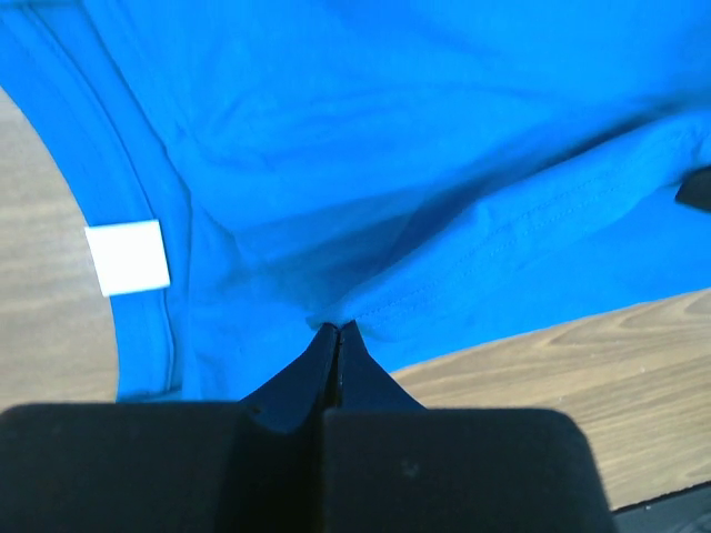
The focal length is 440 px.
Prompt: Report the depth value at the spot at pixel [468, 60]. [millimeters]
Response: Somewhere near 156 millimeters.

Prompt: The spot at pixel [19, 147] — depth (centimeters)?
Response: Depth: 14.3 centimeters.

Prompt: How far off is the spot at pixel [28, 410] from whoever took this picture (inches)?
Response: It's roughly 1.3 inches from the lens.

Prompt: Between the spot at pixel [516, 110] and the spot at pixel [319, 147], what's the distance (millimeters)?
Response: It comes to 79 millimeters.

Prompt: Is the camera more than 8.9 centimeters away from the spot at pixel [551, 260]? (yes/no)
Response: yes

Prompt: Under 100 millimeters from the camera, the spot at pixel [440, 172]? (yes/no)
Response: no

